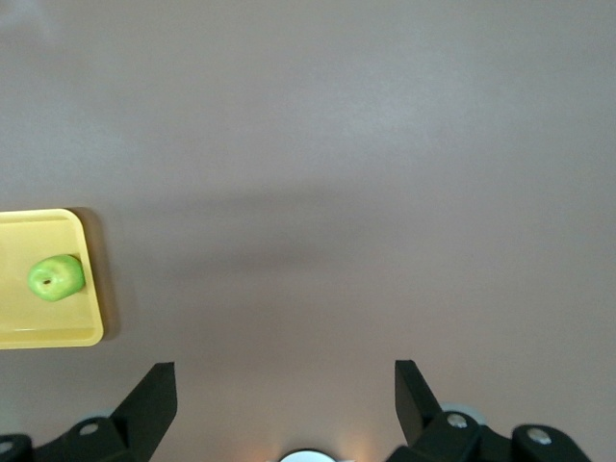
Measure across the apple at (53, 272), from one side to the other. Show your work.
Actual size ~ 7.5 cm
Edges: (46, 258), (66, 297)
Size in pixels = sqrt((66 - 46)**2 + (297 - 258)**2) = 44 px
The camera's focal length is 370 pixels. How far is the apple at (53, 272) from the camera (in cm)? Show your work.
Distance from the camera = focal length * actual size / size in pixels = 370 * 7.5 / 44 = 63.1 cm
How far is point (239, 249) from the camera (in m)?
0.67
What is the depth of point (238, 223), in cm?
66.0
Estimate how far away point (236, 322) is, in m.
0.70
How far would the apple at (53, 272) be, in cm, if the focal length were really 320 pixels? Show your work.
Distance from the camera = focal length * actual size / size in pixels = 320 * 7.5 / 44 = 54.5 cm
